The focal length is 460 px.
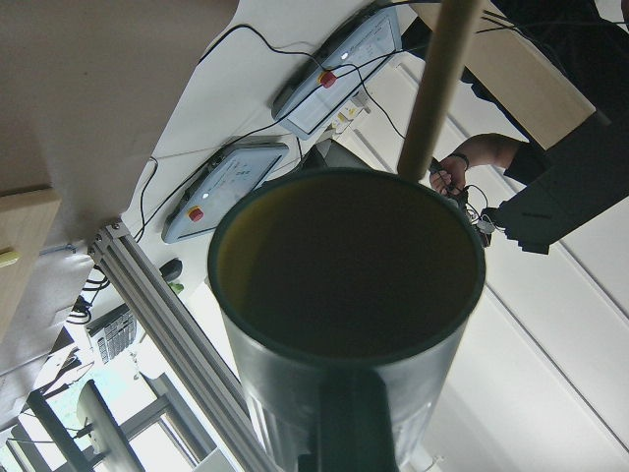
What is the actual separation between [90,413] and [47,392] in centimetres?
28.9

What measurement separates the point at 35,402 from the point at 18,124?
1.18m

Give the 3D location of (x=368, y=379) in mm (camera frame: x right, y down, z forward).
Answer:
(12, 33, 106)

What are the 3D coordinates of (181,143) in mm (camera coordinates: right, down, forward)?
(-222, -159, 761)

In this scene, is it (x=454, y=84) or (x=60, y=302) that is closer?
(x=454, y=84)

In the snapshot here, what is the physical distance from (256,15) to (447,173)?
2.302ft

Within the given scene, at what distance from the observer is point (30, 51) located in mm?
318

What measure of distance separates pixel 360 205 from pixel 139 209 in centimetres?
77.0

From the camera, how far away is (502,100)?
842 millimetres

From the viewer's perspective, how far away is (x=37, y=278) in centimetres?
59.1

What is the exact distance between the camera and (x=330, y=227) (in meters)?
0.17

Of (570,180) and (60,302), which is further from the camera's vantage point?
(570,180)

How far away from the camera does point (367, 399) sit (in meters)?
0.11

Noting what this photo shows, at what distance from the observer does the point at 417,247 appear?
16.0 cm

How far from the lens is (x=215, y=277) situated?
0.453 ft

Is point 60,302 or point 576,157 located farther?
point 576,157

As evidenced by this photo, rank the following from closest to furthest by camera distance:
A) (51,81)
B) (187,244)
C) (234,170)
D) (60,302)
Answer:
(51,81)
(60,302)
(234,170)
(187,244)

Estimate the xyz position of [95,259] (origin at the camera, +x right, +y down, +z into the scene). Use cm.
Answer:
(-29.3, 2.7, 61.1)

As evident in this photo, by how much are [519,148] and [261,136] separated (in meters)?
0.78

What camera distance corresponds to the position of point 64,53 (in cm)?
33.8

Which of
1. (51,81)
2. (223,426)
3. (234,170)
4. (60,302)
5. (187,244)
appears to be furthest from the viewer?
(187,244)

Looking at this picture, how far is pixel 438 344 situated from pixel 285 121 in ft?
2.67

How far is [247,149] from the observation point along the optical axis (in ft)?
2.94
